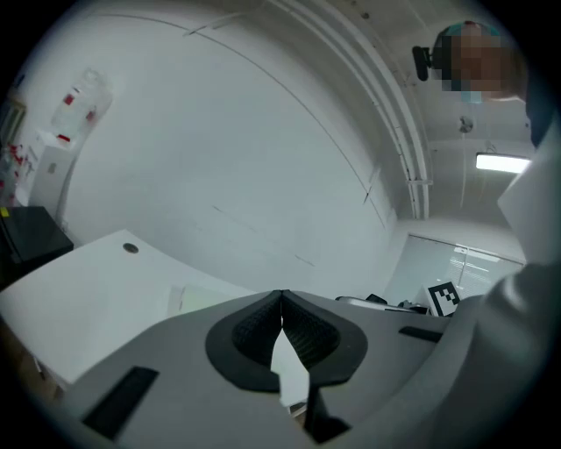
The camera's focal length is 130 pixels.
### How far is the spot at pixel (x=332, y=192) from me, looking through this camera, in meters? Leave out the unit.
1.142

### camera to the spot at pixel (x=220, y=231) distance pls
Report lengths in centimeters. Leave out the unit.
77.6

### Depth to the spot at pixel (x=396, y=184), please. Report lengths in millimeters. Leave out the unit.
1830

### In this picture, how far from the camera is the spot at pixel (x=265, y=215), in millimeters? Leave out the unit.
893

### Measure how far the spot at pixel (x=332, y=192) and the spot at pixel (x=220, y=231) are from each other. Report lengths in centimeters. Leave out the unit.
98.2

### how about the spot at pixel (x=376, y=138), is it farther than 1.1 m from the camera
yes

